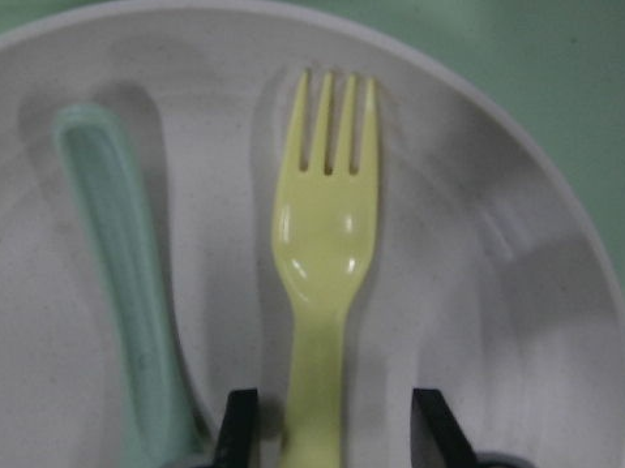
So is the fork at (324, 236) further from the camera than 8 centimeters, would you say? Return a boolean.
true

